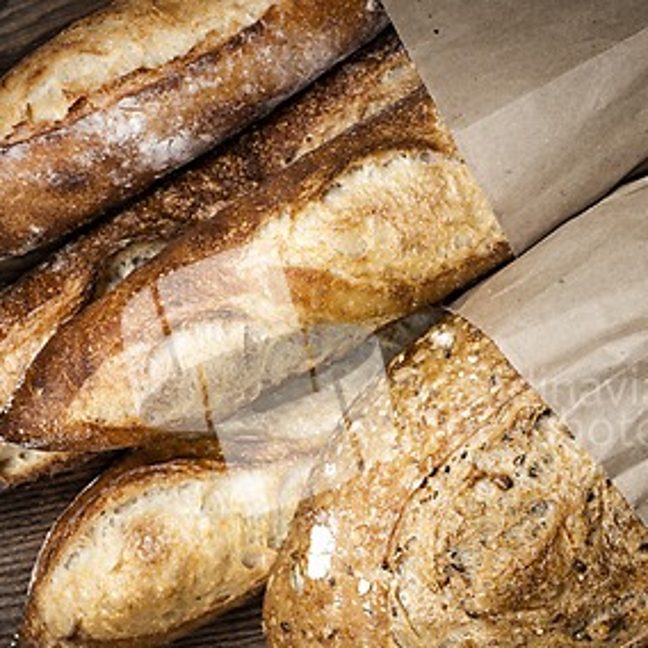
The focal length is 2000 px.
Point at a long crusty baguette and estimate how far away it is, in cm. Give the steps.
Location: (265, 290)
Edge pixels: (5, 436), (466, 172)
Span in the image = sqrt((466 - 5)^2 + (436 - 172)^2) = 531 px
Physical span ≈ 20.7 cm
Distance from the camera = focal length * physical span / span in the image = 2000 * 20.7 / 531 = 78.0 cm
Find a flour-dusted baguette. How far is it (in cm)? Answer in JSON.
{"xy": [83, 270], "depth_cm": 83.0}
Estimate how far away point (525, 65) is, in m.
0.782
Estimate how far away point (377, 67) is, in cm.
83.1
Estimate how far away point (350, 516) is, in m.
0.788
